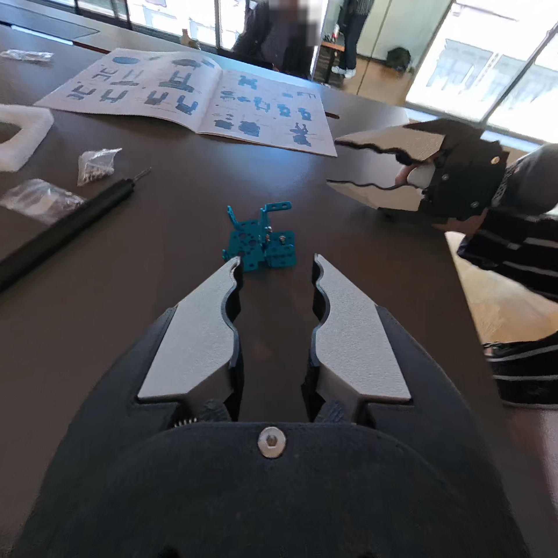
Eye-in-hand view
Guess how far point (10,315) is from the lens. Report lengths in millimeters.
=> 157
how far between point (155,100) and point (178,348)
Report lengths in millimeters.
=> 415
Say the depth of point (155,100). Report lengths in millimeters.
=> 341
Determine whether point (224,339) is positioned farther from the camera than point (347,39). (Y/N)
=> N
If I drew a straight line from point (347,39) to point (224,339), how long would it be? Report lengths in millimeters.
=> 4038
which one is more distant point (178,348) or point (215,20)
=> point (215,20)
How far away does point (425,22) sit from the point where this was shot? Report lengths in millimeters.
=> 2584
